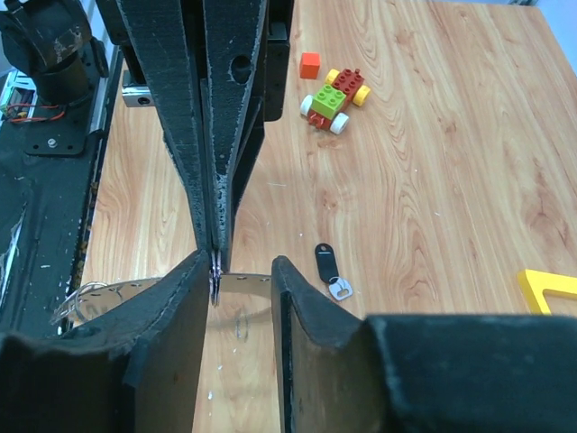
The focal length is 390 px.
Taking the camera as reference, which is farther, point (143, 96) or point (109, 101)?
point (109, 101)

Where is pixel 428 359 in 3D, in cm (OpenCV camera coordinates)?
(1.1, 1.2, 3.3)

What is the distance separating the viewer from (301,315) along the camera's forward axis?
85 mm

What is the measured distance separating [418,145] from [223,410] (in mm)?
407

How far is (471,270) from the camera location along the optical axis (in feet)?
1.524

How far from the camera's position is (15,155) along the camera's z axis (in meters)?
0.433

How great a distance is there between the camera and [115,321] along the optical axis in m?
0.081

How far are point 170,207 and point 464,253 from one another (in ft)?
1.145

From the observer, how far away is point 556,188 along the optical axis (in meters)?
0.540

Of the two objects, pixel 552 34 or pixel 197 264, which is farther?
pixel 552 34

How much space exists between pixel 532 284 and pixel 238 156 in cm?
42.5

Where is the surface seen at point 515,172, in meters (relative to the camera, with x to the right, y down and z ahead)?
(0.302, -0.059, 0.543)

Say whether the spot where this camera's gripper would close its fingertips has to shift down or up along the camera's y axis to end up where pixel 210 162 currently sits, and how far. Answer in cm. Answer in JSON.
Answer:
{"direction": "up", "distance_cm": 3.7}

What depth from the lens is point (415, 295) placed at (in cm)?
43.9

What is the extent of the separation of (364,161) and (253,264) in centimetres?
20.5

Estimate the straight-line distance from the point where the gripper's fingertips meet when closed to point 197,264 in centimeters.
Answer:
2.0

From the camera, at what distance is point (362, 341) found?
0.040 m

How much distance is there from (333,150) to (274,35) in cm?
36.3

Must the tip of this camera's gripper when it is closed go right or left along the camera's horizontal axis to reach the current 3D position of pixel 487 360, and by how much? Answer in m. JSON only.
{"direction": "right", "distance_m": 0.035}

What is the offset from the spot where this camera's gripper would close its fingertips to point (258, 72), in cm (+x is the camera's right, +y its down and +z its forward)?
(0.7, -7.5, 0.7)

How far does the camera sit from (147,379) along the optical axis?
69 millimetres

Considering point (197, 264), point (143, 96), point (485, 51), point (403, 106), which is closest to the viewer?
point (197, 264)

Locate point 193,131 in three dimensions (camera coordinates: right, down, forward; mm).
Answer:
(-34, -31, 136)

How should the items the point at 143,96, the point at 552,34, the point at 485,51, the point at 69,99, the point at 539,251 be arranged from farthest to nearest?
the point at 552,34 → the point at 485,51 → the point at 539,251 → the point at 69,99 → the point at 143,96

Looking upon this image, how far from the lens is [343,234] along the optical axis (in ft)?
1.507

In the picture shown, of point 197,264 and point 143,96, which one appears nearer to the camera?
point 197,264
